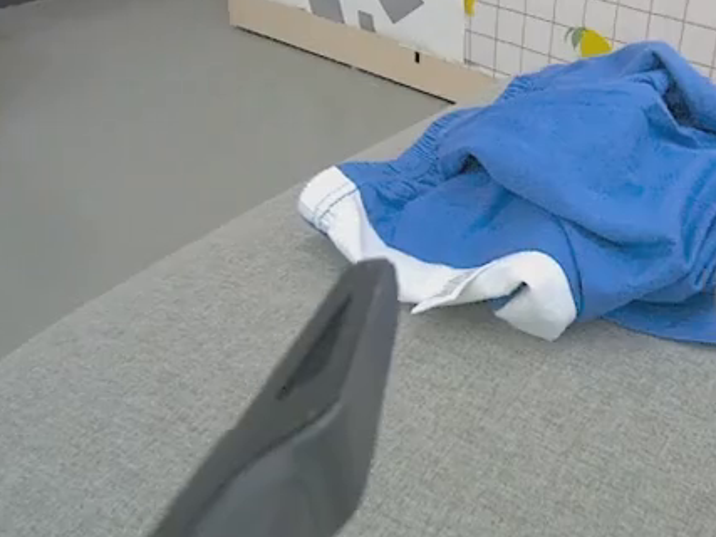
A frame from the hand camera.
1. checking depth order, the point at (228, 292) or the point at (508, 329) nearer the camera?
The point at (508, 329) sits closer.
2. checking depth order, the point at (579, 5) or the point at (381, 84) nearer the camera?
The point at (579, 5) sits closer.
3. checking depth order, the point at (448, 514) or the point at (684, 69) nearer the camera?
The point at (448, 514) sits closer.
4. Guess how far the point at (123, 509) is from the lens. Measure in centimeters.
28.2 centimetres.
